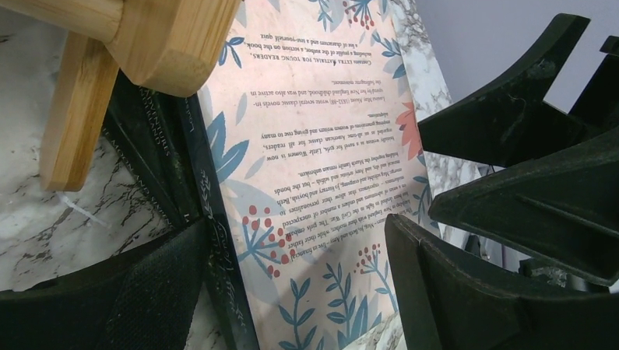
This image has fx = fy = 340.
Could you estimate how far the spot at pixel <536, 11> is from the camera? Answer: 507 millimeters.
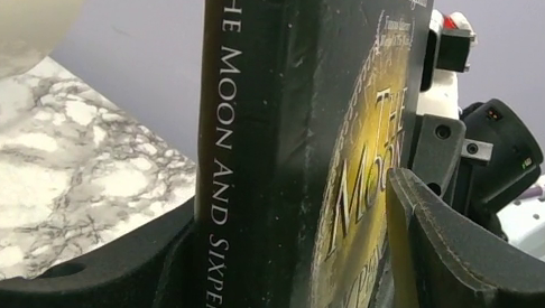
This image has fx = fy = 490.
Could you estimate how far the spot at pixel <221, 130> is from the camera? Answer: 82 millimeters.
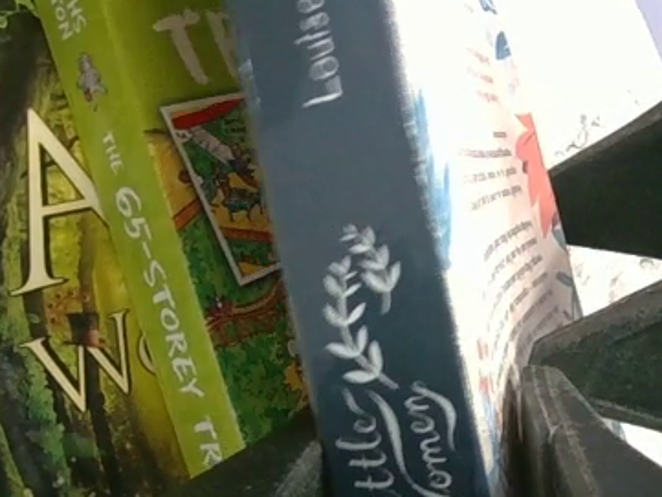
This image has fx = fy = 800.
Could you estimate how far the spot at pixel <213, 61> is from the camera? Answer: 177 millimeters.
